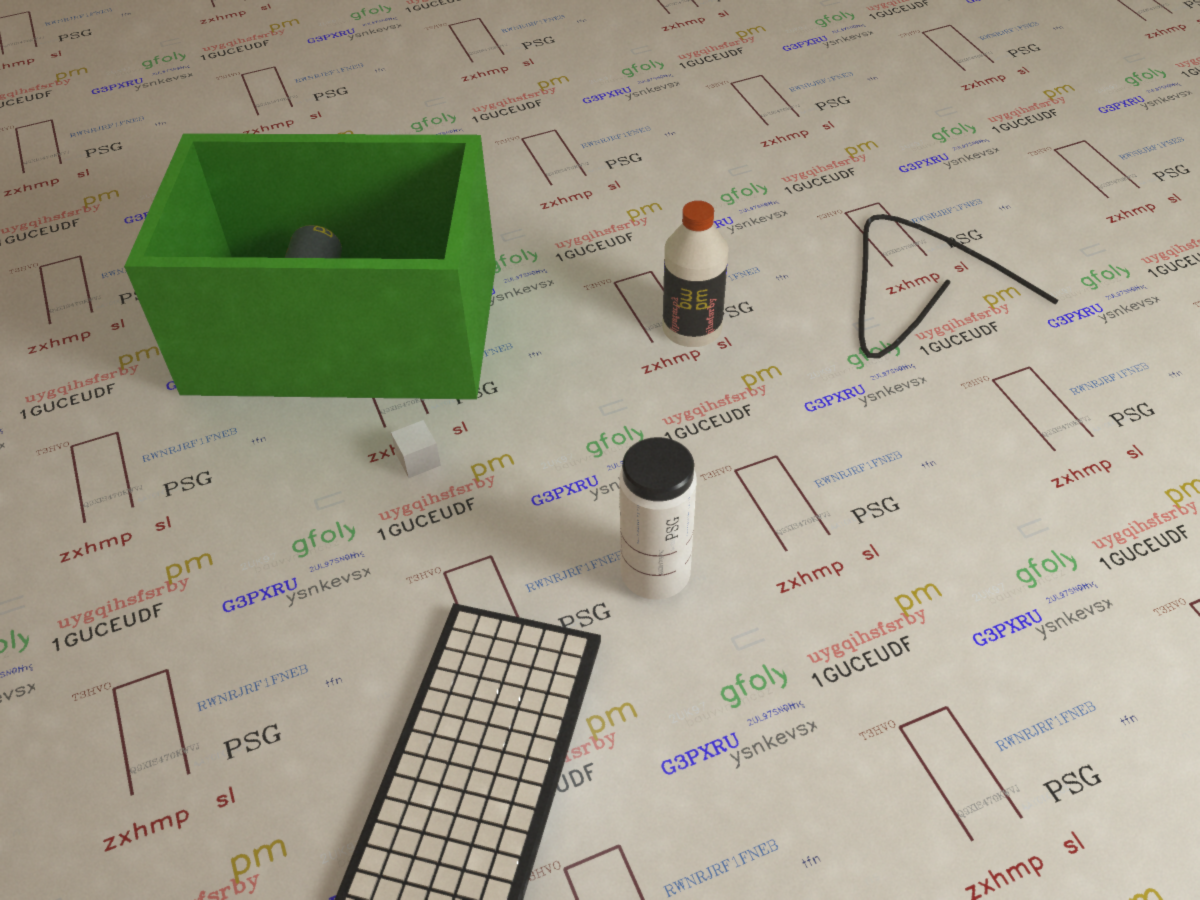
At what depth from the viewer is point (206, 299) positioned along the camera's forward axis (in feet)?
3.58

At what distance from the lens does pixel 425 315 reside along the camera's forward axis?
1095mm

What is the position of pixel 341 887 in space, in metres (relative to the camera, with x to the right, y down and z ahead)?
(-0.186, 0.315, 0.857)

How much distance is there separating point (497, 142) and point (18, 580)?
0.74 metres

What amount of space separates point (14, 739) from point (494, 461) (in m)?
0.47

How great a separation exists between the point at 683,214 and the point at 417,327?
0.27m

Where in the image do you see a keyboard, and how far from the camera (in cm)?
[475, 763], 91.6 cm

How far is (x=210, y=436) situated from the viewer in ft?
3.79

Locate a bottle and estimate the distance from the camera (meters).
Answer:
(694, 278), 1.149 meters

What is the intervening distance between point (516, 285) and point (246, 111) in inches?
19.31

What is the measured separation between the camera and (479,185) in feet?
3.85

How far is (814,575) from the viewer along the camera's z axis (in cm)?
103.7

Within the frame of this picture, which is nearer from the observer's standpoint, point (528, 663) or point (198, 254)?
point (528, 663)

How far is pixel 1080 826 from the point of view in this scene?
888 mm

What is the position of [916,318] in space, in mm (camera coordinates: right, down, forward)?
(329, -137, 1235)

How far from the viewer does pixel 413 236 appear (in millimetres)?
1264

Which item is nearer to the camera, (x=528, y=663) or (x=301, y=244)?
(x=528, y=663)

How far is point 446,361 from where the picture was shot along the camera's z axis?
1.14 metres

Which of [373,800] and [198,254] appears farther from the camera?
[198,254]
